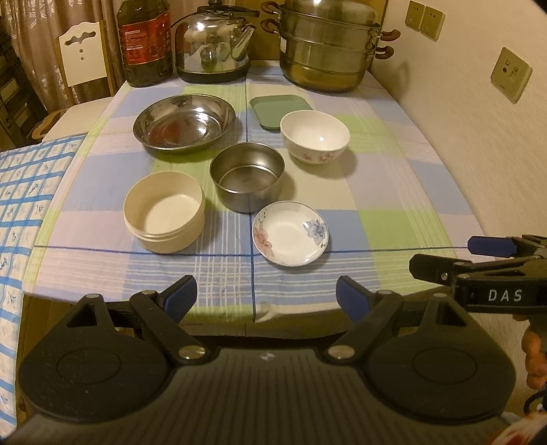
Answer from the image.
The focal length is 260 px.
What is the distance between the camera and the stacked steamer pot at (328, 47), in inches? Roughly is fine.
21
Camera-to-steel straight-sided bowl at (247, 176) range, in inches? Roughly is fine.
17
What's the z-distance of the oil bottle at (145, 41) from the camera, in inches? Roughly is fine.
20
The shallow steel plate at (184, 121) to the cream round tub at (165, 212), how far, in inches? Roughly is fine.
9
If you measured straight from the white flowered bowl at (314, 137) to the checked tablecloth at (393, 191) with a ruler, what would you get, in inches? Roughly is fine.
7
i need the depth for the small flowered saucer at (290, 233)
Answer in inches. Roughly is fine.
14
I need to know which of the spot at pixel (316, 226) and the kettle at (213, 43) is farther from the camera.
kettle at (213, 43)
